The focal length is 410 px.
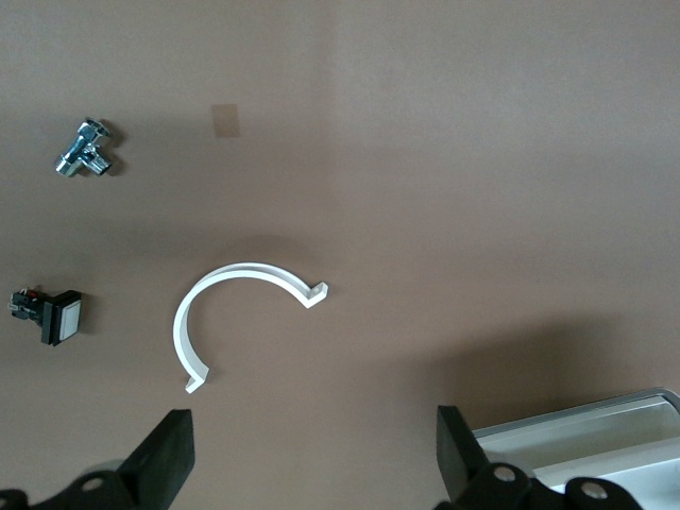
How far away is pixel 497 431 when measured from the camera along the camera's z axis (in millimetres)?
525

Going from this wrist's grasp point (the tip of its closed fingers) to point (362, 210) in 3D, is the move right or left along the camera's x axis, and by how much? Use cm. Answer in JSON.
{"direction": "right", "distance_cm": 3.0}

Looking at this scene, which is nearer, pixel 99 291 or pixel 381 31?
pixel 381 31

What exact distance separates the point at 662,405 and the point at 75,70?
0.74 metres

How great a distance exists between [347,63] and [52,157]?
293 mm

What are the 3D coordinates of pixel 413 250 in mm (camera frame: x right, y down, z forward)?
(76, -10, 442)

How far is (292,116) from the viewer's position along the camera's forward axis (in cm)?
38.8

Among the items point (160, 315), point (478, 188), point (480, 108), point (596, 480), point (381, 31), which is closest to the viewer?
point (596, 480)

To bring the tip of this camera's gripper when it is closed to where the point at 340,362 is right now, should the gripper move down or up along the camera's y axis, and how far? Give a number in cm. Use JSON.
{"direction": "down", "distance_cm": 6.0}

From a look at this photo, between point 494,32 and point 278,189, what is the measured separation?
9.76 inches

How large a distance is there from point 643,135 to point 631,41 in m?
0.09

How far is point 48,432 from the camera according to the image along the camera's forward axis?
0.50m

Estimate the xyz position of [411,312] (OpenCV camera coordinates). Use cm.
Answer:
(7.8, 6.1, 46.9)

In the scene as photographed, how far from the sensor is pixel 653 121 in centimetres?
41.0

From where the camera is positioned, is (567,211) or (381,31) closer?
(381,31)

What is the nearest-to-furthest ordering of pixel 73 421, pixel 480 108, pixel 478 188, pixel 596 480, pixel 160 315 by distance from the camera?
pixel 596 480, pixel 480 108, pixel 478 188, pixel 160 315, pixel 73 421

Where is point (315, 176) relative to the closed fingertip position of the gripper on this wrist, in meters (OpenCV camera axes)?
(-0.018, -0.144, 0.245)

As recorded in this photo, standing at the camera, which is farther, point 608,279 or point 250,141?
point 608,279

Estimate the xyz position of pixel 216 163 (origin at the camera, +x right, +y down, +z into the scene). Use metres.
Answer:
(-0.123, -0.094, 0.399)

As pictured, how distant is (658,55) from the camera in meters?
0.39

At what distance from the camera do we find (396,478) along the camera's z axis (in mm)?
556

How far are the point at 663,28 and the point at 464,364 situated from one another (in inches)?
15.41

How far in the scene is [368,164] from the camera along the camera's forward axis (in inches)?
16.06

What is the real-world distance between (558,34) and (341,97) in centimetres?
20.8

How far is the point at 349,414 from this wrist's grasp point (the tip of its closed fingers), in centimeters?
37.3

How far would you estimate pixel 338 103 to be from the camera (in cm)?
38.7

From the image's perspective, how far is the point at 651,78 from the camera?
1.295ft
